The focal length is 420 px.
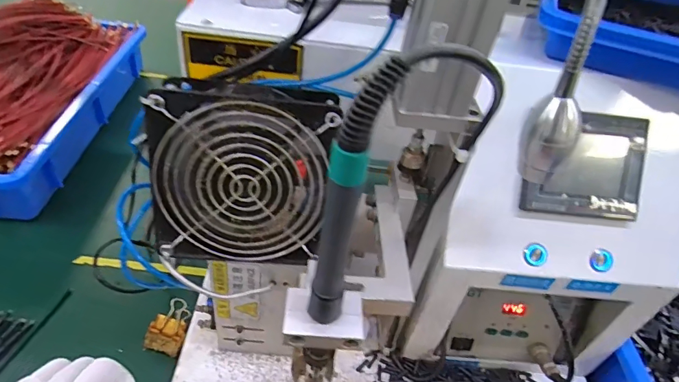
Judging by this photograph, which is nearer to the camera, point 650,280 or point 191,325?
point 650,280

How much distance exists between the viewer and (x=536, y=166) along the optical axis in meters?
0.248

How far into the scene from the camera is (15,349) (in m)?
0.396

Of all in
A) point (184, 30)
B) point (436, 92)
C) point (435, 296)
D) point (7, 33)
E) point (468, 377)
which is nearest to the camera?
point (436, 92)

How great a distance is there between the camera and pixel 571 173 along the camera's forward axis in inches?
12.10

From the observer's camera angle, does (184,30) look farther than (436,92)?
Yes

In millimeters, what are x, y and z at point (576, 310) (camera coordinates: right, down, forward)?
(221, 112, 394)

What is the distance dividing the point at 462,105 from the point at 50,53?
63.6cm

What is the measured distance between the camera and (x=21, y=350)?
1.304 ft

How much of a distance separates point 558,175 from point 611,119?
5.6 centimetres

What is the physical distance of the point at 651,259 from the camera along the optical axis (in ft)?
1.045

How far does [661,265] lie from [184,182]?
0.353m

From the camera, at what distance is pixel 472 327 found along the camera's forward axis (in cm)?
40.0

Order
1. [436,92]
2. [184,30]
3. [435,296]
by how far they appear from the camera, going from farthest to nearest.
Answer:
1. [435,296]
2. [184,30]
3. [436,92]

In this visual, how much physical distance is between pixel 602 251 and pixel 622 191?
0.047 metres

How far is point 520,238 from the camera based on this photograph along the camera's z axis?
0.314 m

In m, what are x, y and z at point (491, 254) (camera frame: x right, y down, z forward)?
(0.114, 0.048, 0.315)

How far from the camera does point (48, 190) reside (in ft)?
1.737

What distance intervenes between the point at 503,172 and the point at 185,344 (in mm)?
325

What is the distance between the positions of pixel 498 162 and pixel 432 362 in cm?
20.7

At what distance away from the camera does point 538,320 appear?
0.398 meters

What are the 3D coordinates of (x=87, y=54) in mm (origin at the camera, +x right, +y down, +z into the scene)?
(-396, -214, 661)

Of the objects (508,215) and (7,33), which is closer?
(508,215)
